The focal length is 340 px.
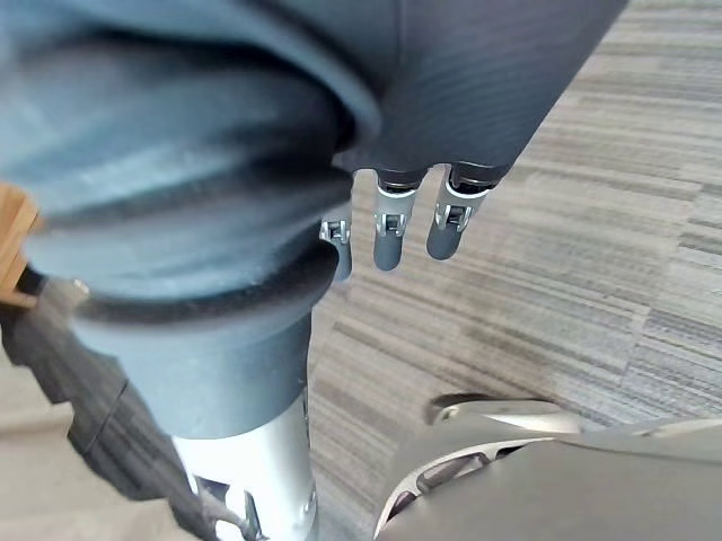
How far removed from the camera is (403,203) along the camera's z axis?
0.15 m

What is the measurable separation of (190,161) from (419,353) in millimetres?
551

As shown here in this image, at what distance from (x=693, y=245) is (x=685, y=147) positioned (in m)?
0.15

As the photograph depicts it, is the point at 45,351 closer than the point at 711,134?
No

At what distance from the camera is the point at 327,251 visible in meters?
0.07

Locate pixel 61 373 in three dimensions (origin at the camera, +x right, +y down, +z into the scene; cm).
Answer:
(-76.9, 23.5, 89.8)

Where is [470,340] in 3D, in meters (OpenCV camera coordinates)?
(0.186, 0.088, 0.536)

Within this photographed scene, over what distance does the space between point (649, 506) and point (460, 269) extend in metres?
0.49

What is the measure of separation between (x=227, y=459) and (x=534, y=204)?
597 millimetres

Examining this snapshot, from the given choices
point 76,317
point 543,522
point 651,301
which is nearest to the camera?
point 76,317

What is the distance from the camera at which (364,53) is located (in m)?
0.05

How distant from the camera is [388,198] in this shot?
0.15 meters

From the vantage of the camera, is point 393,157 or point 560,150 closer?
point 393,157

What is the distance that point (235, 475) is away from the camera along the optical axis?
66mm

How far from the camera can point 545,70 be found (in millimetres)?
62

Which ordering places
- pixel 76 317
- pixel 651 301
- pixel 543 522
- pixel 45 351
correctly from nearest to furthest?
pixel 76 317 < pixel 543 522 < pixel 651 301 < pixel 45 351

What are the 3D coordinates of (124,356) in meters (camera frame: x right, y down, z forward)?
(-0.035, 0.011, 0.053)

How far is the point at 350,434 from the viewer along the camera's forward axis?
578 millimetres

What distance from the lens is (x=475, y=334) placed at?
1.758ft

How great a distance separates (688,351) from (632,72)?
44.2 centimetres

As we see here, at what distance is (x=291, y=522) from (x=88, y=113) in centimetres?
8.4

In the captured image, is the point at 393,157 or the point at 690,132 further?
the point at 690,132

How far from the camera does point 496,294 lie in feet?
1.76
